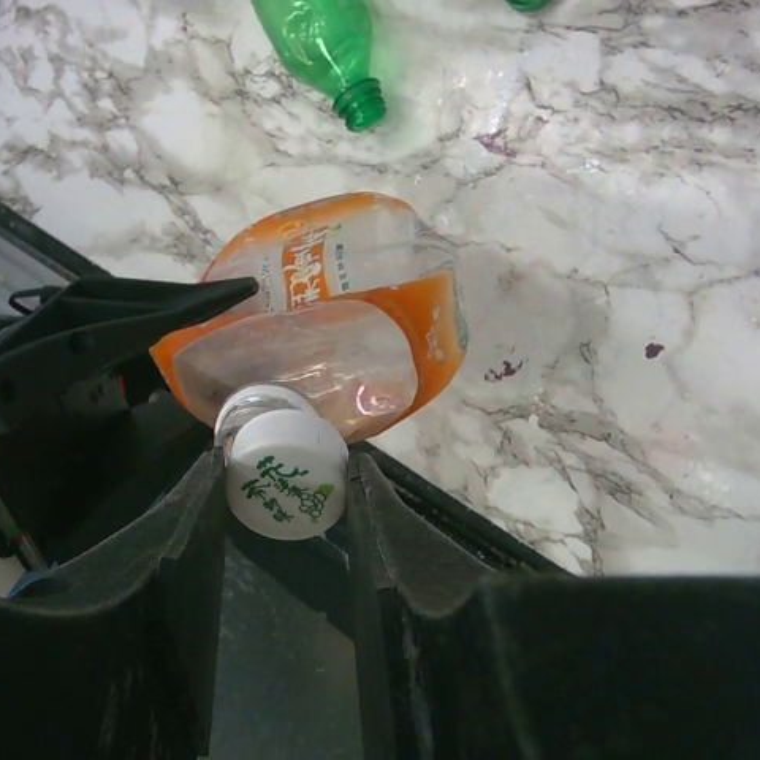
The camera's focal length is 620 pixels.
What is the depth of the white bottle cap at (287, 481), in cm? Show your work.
Real span ≈ 3.1 cm
Endpoints: (287, 410), (287, 539)
Apparent span = 539 - 410 = 129 px
Distance = focal length × real span / apparent span = 620 × 3.1 / 129 = 14.9 cm
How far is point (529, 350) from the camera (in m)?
0.369
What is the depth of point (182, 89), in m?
0.483
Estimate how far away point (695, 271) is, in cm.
31.6
